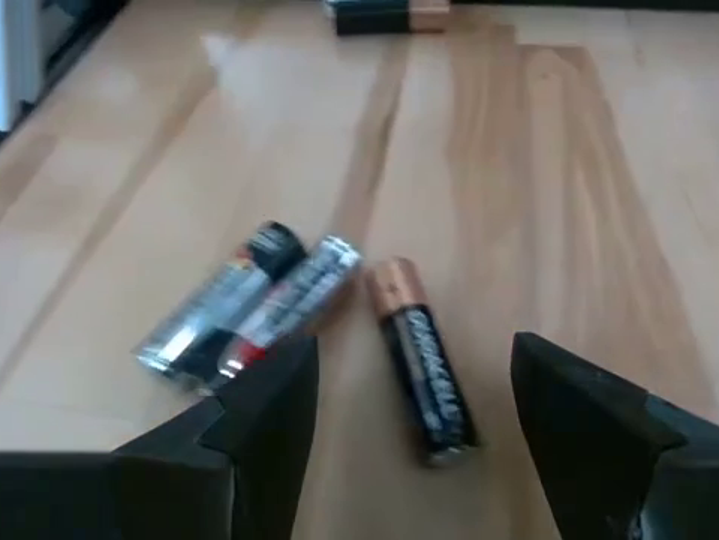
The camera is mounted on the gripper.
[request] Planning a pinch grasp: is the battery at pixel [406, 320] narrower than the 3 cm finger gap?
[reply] Yes
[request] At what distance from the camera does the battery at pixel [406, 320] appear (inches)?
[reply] Maybe 4.5 in.
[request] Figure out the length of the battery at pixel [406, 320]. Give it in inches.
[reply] My estimate is 2.0 in.
